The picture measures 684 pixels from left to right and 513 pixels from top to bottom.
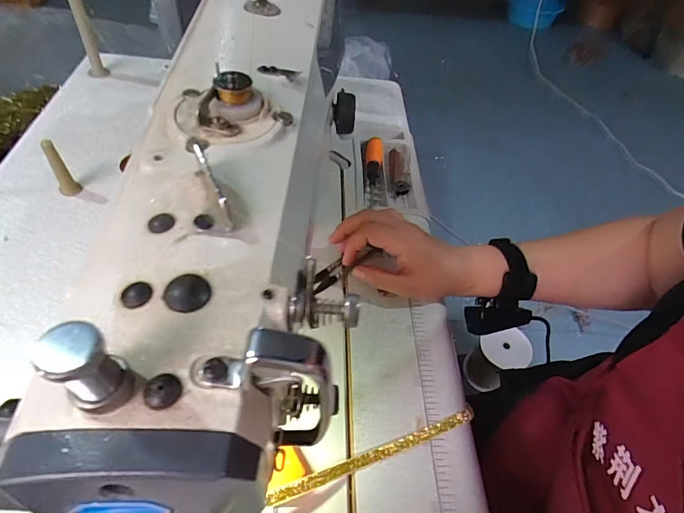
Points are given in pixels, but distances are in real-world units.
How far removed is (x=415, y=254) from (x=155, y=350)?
30.4cm

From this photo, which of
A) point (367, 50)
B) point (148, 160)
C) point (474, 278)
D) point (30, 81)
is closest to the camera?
point (148, 160)

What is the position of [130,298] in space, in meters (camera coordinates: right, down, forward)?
(-0.077, 0.015, 0.149)

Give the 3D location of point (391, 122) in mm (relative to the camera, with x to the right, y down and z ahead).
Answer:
(79, -213, 644)

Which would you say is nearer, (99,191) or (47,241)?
(47,241)

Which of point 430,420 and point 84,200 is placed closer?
point 430,420

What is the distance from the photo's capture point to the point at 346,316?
0.549ft

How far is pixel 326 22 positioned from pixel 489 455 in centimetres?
47.1

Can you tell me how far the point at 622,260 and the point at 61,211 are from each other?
598mm

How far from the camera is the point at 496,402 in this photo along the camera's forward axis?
0.513 metres

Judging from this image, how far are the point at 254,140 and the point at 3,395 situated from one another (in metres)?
0.301

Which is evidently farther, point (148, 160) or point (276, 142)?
point (276, 142)

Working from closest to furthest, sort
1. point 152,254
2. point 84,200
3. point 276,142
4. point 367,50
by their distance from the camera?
point 152,254
point 276,142
point 84,200
point 367,50

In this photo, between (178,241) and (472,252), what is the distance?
342 mm

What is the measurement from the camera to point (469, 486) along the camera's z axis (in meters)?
0.323

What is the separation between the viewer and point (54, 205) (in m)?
0.453

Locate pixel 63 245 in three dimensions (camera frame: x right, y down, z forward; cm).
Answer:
(-28.7, -1.1, 42.1)

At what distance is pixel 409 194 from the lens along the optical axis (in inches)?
21.54

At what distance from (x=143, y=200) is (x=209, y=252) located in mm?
46

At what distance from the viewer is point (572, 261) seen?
420 millimetres

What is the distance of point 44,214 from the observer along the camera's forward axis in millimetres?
444

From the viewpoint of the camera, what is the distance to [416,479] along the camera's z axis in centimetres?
32.0

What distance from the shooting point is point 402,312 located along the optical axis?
0.416 meters
